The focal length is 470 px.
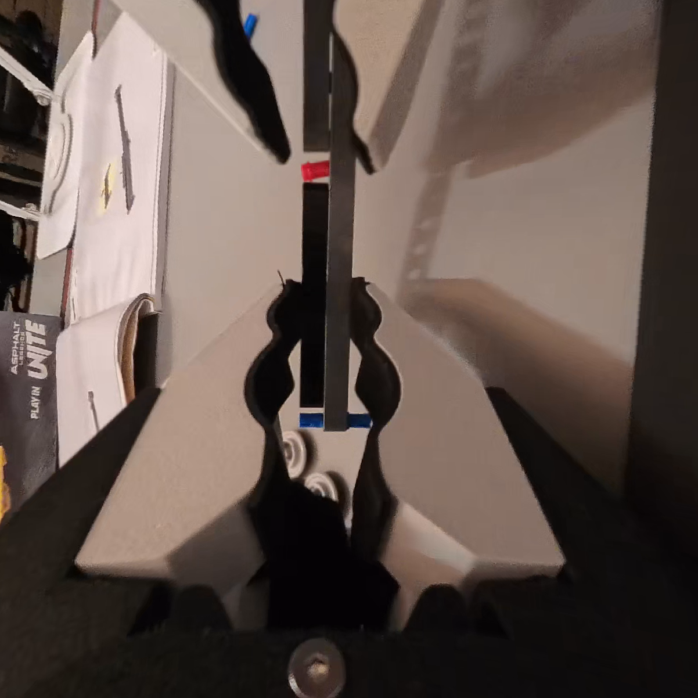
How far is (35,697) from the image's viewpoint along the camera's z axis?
0.153 feet

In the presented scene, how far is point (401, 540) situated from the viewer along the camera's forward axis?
0.230 ft

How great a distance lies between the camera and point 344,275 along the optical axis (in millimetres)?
140

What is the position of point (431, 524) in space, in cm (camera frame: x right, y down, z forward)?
(1.2, 2.6, 7.0)

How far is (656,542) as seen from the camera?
0.090 meters

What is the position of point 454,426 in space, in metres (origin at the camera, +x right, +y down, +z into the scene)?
(0.019, 0.014, 0.088)

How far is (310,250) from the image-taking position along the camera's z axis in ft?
0.461

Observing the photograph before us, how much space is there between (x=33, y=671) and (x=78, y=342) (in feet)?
1.199

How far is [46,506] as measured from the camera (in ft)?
0.227

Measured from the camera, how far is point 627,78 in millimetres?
115

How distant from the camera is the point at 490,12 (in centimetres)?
14.3

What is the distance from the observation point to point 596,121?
120mm

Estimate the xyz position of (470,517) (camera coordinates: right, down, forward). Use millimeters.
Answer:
(18, 25, 72)
